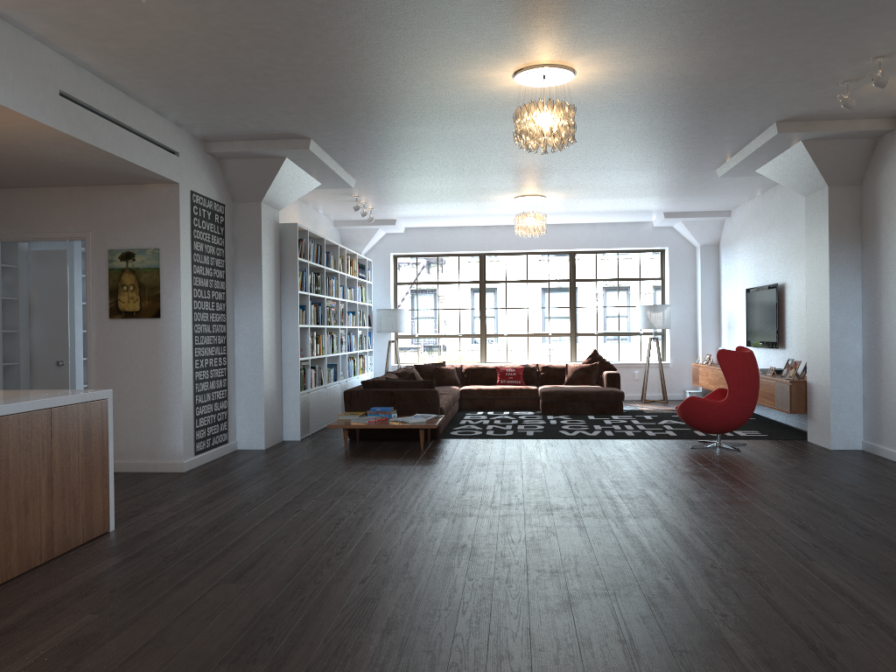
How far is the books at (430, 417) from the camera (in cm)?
829.9
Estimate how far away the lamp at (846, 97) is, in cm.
574.2
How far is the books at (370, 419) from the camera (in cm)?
801.3
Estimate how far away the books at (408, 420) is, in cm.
796.9
